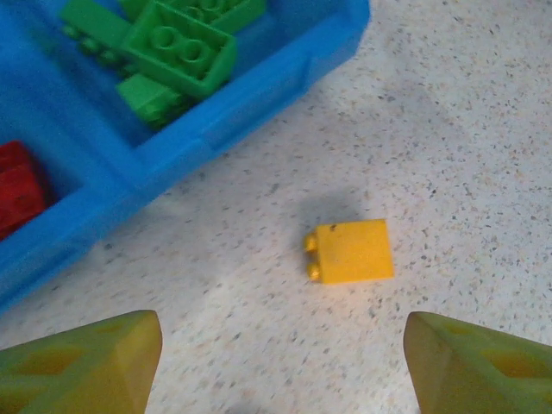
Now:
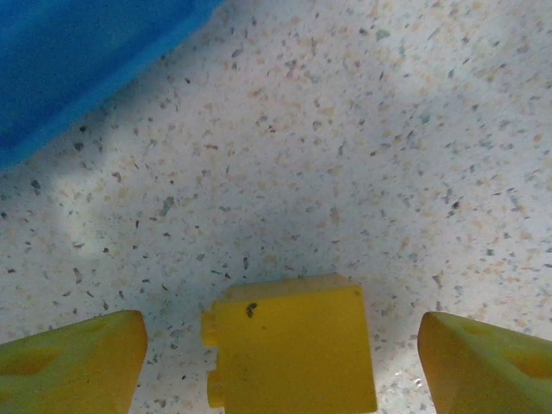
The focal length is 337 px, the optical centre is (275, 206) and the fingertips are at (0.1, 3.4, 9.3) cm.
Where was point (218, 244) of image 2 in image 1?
[303, 209]
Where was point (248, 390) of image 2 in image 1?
[332, 265]
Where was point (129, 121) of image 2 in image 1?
[254, 142]
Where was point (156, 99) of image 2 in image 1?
[268, 131]
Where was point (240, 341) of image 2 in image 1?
[327, 242]
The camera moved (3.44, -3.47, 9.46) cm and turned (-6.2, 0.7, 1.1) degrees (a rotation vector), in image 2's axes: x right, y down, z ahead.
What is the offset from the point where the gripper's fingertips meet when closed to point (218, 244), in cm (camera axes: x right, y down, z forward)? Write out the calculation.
Same point in image 1: (303, 209)
Lens distortion: small
Corrected for the turn = (303, 209) rotated by (6.2, -0.7, -1.1) degrees = (299, 172)
Disparity in x = 299 - 218 = 81 px
Pixels from centre = 299 - 275 = 24 px
Depth = (focal length · move right - pixels from centre · move ahead) / disparity = (337 · 3.44 - 24 · 9.46) / 81 = (1159.28 - 227.04) / 81 = 932.24 / 81 = 11.5 cm
Right of the camera = (x - centre x) · depth / focal length = (218 - 275) · 11.5 / 337 = -1.9 cm
Down from the camera = (y - centre y) · depth / focal length = (244 - 206) · 11.5 / 337 = 1.3 cm
From the fingertips = (right, down, depth) - fingertips = (-1.9, 1.3, 11.5) - (0.1, 3.4, 9.3) = (-2.0, -2.1, 2.2) cm
Is that point where the fingertips would close? no
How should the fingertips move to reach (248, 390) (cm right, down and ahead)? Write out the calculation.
Same point in image 1: (332, 265)
Lens distortion: small
Corrected for the turn = (332, 265) rotated by (6.2, -0.7, -1.1) degrees = (328, 227)
Disparity in y = 227 - 390 = -163 px
Pixels from centre = 227 - 206 = 21 px
Depth = (focal length · move down - pixels from centre · move ahead) / disparity = (337 · (-3.47) - 21 · 9.46) / (-163) = (-1169.39 - 198.66) / (-163) = -1368.05 / (-163) = 8.4 cm
Right of the camera = (x - centre x) · depth / focal length = (248 - 275) · 8.4 / 337 = -0.7 cm
Down from the camera = (y - centre y) · depth / focal length = (390 - 206) · 8.4 / 337 = 4.6 cm
From the fingertips = (right, down, depth) - fingertips = (-0.7, 4.6, 8.4) - (0.1, 3.4, 9.3) = (-0.8, 1.2, -0.9) cm
Is that point where the fingertips would close? yes
